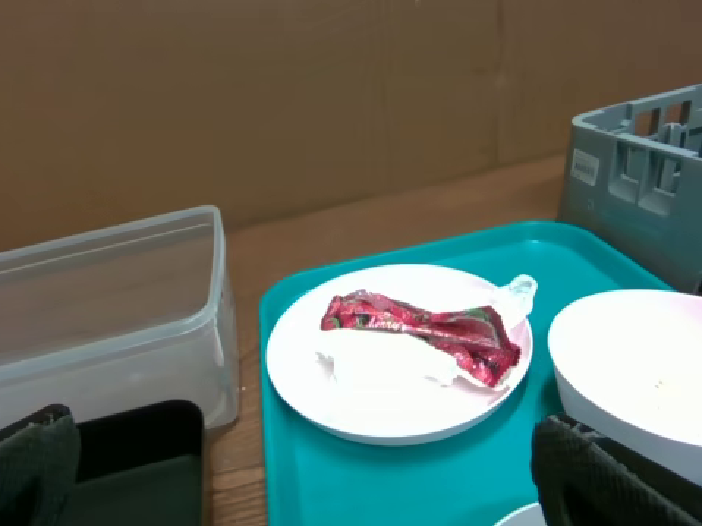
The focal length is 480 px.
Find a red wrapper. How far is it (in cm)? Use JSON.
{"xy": [463, 333], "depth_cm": 30.5}
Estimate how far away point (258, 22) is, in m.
0.51
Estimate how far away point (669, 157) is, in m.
0.34
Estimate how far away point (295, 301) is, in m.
0.44
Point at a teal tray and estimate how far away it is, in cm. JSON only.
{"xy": [455, 481], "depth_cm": 25.9}
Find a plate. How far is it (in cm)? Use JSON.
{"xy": [418, 413], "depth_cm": 29.7}
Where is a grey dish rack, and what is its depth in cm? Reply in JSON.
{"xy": [669, 188], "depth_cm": 35.2}
